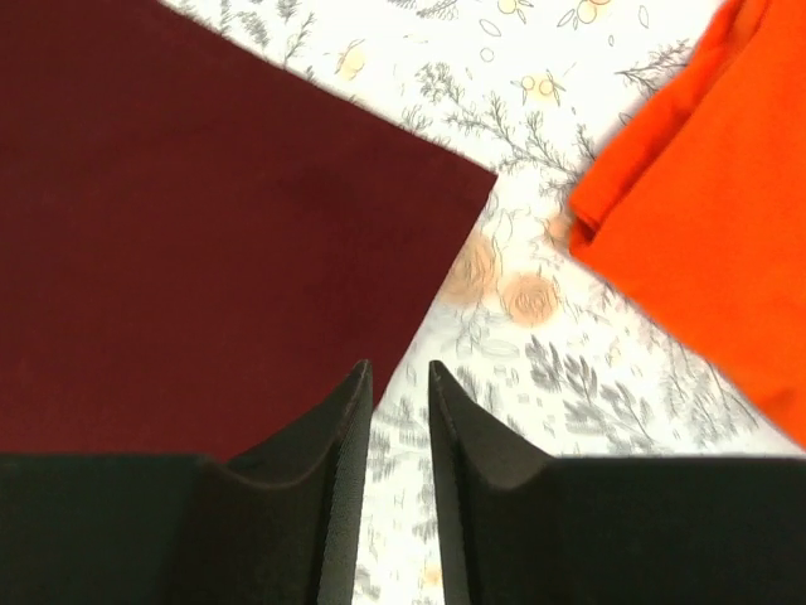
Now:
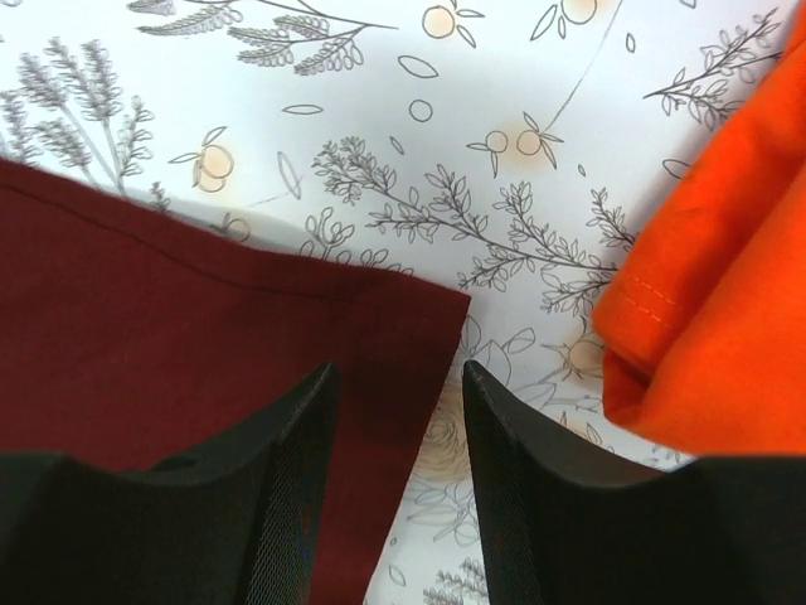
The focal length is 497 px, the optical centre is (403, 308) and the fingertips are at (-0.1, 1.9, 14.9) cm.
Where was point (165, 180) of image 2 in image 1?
[315, 66]
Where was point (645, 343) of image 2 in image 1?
[597, 211]
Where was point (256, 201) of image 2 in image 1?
[374, 90]
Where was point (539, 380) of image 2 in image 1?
[528, 239]
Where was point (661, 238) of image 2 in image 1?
[612, 156]
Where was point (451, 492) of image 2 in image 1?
[460, 312]
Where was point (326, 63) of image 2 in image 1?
[436, 13]
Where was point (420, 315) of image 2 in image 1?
[463, 183]
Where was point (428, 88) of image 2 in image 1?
[494, 42]
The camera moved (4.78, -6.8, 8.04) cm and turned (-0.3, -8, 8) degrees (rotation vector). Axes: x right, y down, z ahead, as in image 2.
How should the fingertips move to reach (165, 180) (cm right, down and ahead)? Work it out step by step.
Same point in image 1: (315, 66)
Lens distortion: small
With the camera's turn undone = (315, 66) rotated by (0.3, 8, -8) degrees = (353, 77)
Parallax in x = 353 − 165 = 188 px
Pixels from centre = 353 − 403 = -50 px
Depth = (focal length × move right − pixels from centre × move ahead) ÷ parallax = (497 × 4.78 − (-50) × 8.04) ÷ 188 = (2375.66 − (-402)) ÷ 188 = 2777.66 ÷ 188 = 14.8 cm
Right of the camera = (x − centre x) × depth ÷ focal length = (165 − 403) × 14.8 ÷ 497 = -7.1 cm
Down from the camera = (y − centre y) × depth ÷ focal length = (180 − 308) × 14.8 ÷ 497 = -3.8 cm
Offset = (right, down, depth) − fingertips = (-7.1, -3.8, 14.8) − (-0.1, 1.9, 14.9) = (-7.0, -5.7, -0.1) cm
Would closing now pinch that exact spot? no
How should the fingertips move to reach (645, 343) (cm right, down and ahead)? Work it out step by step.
Same point in image 1: (597, 211)
Lens distortion: small
With the camera's turn undone = (597, 211) rotated by (0.3, 8, -8) degrees = (665, 169)
Parallax in y = 169 − 343 = -174 px
Pixels from centre = 169 − 308 = -139 px
Depth = (focal length × move down − pixels from centre × move ahead) ÷ parallax = (497 × (-6.8) − (-139) × 8.04) ÷ (-174) = (-3379.6 − (-1117.56)) ÷ (-174) = -2262.04 ÷ (-174) = 13.0 cm
Right of the camera = (x − centre x) × depth ÷ focal length = (645 − 403) × 13.0 ÷ 497 = 6.3 cm
Down from the camera = (y − centre y) × depth ÷ focal length = (343 − 308) × 13.0 ÷ 497 = 0.9 cm
Offset = (right, down, depth) − fingertips = (6.3, 0.9, 13.0) − (-0.1, 1.9, 14.9) = (6.4, -1.0, -1.9) cm
Would closing now pinch that exact spot? no
